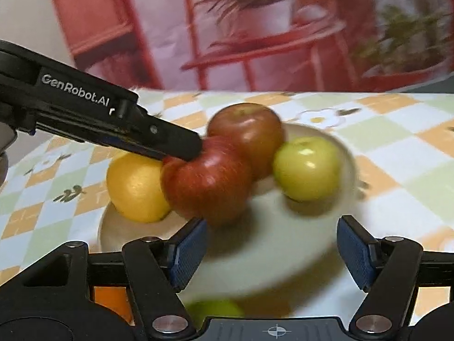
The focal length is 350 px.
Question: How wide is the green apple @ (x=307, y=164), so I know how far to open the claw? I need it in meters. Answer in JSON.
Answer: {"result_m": 0.046}

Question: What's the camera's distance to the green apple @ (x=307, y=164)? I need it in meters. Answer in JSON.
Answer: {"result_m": 0.227}

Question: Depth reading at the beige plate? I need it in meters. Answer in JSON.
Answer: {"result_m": 0.220}

